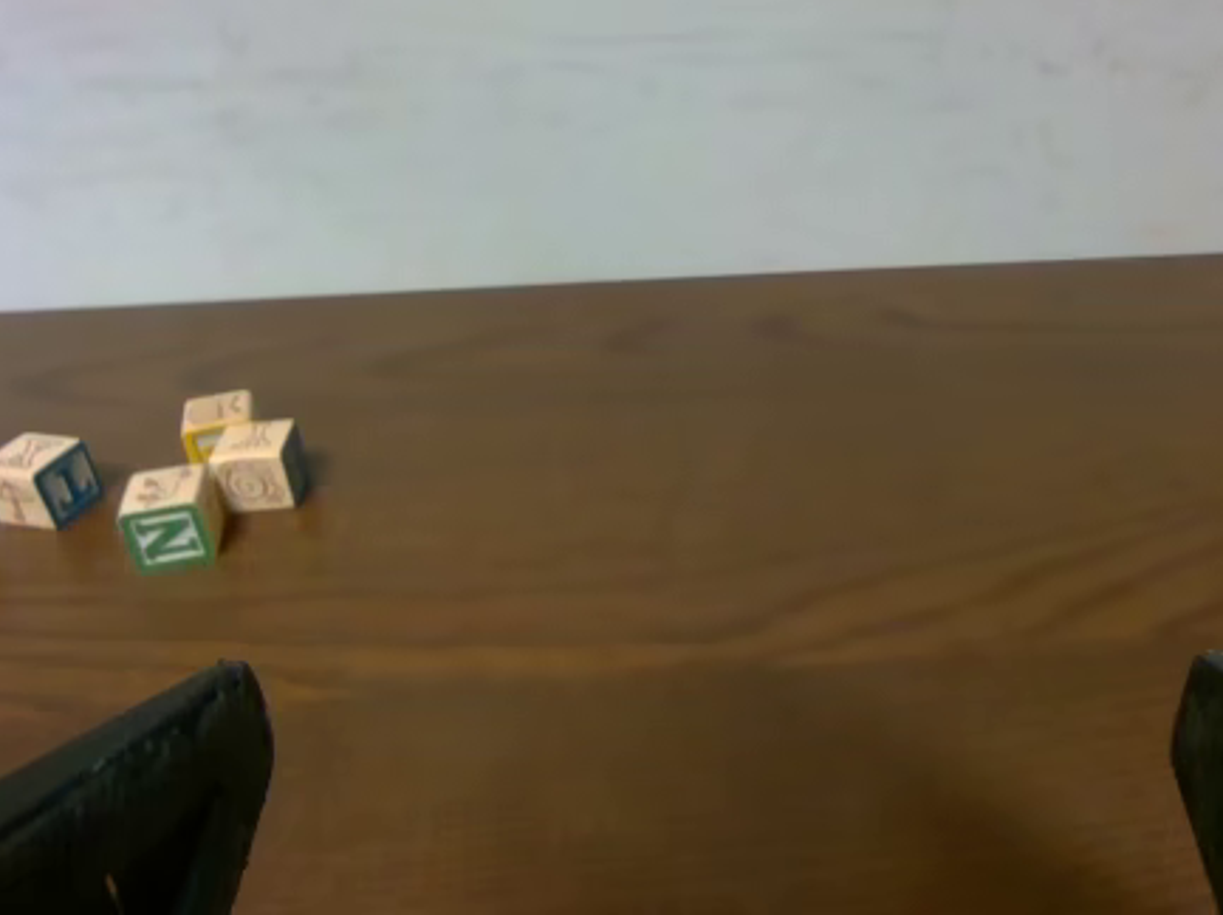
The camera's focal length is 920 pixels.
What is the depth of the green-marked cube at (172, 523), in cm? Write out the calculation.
Physical size ≈ 4.1 cm
Opposite edges: (162, 468), (180, 566)
Apparent size = √((180 - 162)² + (566 - 468)²) = 100 px
Depth = focal length × physical size / apparent size = 920 × 4.1 / 100 = 37.7 cm
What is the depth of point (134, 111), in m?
0.538
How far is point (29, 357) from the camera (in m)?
0.535
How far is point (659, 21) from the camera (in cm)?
53.3
